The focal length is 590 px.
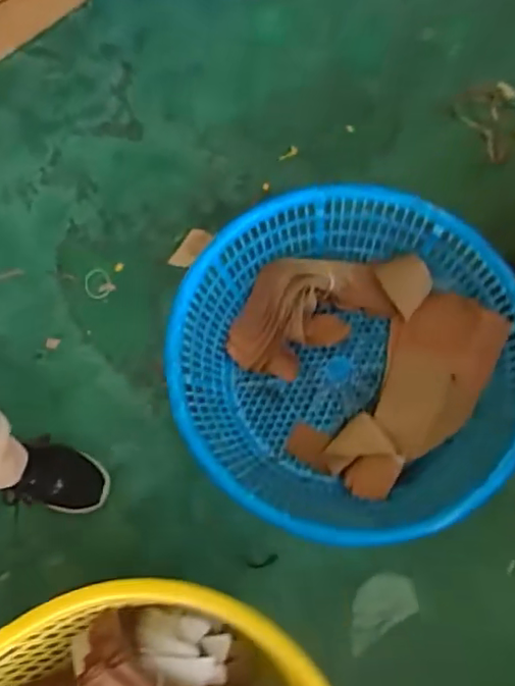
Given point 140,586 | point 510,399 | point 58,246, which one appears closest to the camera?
point 140,586

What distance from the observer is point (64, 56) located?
1170 millimetres

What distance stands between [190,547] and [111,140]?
2.491 ft

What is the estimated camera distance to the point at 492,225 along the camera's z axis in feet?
3.58

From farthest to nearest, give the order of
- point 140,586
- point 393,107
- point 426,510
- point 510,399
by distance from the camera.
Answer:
point 393,107, point 510,399, point 426,510, point 140,586

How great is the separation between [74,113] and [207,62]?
0.939ft

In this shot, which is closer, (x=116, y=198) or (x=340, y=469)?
(x=340, y=469)

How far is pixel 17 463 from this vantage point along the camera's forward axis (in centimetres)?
84.1

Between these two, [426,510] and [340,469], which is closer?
[426,510]

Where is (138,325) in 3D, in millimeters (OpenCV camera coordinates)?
(-206, -29, 1008)

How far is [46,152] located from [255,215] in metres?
0.46

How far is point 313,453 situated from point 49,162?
722 millimetres

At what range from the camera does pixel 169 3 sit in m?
1.24

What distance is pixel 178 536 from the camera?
90.8 centimetres

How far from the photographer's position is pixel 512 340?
0.90 m

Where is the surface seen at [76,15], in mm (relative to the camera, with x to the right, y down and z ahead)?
(-361, -652, 1192)

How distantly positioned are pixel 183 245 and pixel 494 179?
586mm

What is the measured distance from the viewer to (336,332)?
982mm

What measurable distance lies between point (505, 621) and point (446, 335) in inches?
17.30

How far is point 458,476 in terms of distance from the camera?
851 millimetres

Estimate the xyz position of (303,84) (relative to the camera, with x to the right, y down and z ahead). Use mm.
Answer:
(91, -515, 1198)

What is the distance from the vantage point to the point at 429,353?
38.24 inches
